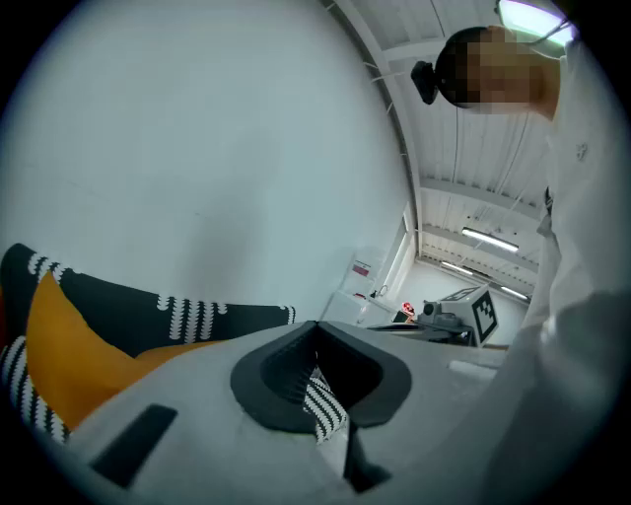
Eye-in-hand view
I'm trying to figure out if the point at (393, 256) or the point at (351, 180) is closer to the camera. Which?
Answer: The point at (351, 180)
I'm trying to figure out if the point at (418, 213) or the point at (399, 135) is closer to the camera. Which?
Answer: The point at (399, 135)
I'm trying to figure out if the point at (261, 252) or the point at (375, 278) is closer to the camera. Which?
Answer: The point at (261, 252)
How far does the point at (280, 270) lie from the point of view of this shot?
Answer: Approximately 86 centimeters
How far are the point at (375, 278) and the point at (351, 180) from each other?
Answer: Approximately 83 centimeters
